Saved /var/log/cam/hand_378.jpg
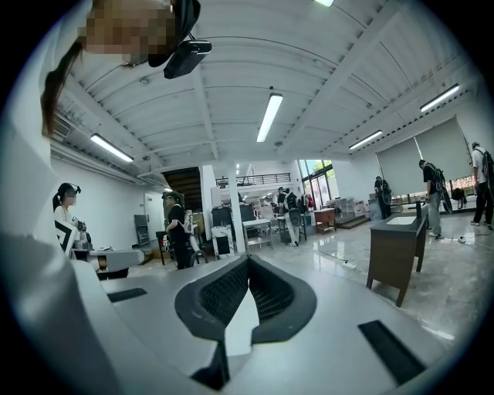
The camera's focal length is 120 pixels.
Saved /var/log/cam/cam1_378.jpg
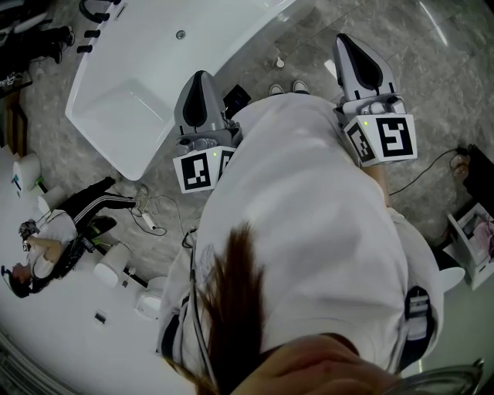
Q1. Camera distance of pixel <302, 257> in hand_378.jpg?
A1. The depth is 2.17 meters.

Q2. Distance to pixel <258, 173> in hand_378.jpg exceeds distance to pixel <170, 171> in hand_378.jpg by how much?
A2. Close to 1.96 meters.

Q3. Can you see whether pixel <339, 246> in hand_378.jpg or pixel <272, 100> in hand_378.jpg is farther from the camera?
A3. The more distant is pixel <339, 246> in hand_378.jpg.

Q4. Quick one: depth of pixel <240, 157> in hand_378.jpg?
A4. About 3.43 meters from the camera.

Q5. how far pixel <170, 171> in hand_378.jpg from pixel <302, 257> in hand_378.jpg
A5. 4.67 meters or so.

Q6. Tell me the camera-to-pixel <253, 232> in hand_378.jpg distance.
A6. Approximately 3.54 meters.

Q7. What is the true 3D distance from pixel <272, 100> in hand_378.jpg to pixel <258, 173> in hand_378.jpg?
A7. My estimate is 4.20 meters.

